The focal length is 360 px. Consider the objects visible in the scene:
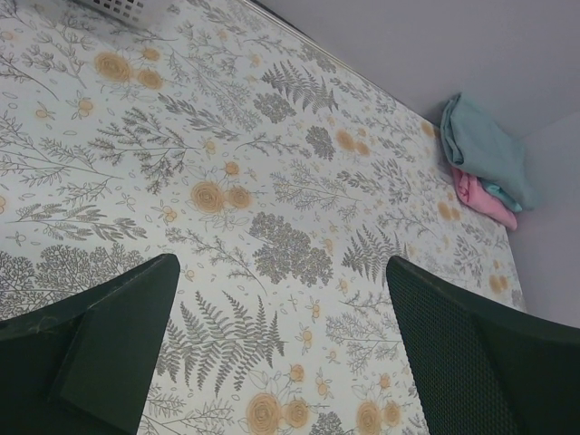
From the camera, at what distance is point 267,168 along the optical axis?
1.559 feet

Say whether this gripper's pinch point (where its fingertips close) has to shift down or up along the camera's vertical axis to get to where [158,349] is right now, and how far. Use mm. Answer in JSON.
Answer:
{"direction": "down", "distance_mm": 29}

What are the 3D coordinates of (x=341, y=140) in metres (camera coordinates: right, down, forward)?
(0.097, -0.132, 0.590)

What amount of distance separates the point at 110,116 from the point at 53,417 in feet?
1.196

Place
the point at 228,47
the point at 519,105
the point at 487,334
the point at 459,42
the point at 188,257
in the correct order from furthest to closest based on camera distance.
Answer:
the point at 519,105 > the point at 459,42 > the point at 228,47 > the point at 188,257 > the point at 487,334

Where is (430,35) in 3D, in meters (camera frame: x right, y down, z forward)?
(0.273, -0.344, 0.654)

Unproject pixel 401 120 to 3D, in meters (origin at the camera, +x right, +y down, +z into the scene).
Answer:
(0.244, -0.208, 0.731)

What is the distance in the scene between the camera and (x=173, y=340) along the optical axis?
0.332m

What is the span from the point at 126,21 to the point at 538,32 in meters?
0.693

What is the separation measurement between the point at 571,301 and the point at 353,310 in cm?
55.3

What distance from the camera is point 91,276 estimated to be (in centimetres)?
31.2

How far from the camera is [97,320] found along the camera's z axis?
88 mm

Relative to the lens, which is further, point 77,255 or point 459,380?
point 77,255

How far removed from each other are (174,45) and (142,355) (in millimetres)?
452

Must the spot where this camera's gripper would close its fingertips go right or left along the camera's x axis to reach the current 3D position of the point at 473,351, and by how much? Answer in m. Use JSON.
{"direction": "right", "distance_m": 0.045}

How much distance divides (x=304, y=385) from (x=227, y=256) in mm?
166

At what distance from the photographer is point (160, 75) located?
0.433m

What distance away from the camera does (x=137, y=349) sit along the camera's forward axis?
0.111 m

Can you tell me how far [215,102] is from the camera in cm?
46.5

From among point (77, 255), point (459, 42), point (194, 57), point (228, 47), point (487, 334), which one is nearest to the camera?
point (487, 334)

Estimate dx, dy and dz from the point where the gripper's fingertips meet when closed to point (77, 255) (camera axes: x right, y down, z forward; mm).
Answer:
(-181, 12, 163)

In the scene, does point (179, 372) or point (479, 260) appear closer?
point (179, 372)

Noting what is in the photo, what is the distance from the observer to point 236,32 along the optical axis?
0.541 m

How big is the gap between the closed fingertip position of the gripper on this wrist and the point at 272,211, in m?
0.306

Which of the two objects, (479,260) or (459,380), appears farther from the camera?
(479,260)

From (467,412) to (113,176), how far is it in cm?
35.7

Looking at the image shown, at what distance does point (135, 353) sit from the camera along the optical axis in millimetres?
110
